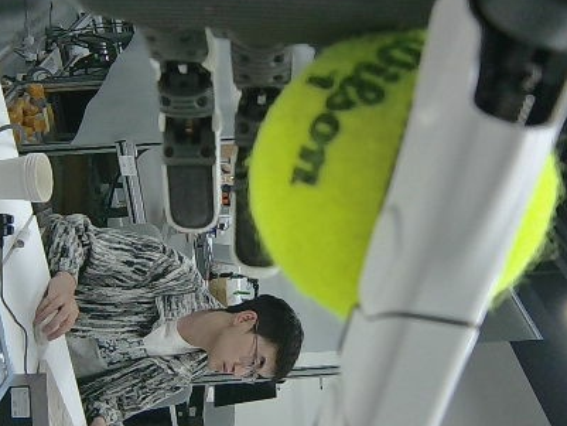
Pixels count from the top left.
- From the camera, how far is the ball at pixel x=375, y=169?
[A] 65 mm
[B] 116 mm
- [B] 116 mm
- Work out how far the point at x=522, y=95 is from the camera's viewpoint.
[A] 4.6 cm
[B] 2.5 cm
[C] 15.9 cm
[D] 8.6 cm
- [D] 8.6 cm
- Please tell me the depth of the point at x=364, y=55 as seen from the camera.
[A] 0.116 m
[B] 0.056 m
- [A] 0.116 m
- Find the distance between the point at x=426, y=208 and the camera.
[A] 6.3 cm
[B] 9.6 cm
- [B] 9.6 cm
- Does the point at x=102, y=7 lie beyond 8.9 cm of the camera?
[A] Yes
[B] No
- [A] Yes
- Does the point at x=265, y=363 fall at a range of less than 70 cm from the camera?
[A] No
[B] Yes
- [A] No
